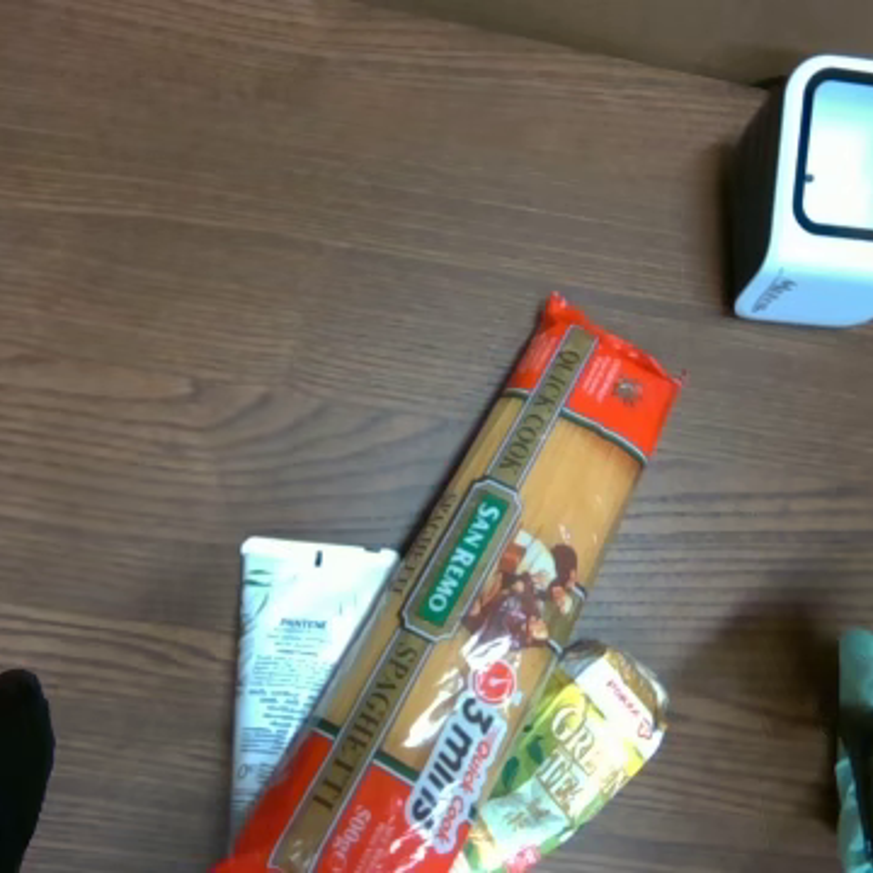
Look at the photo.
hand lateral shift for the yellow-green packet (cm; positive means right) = 6.0
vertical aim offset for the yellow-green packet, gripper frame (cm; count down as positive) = 19.5
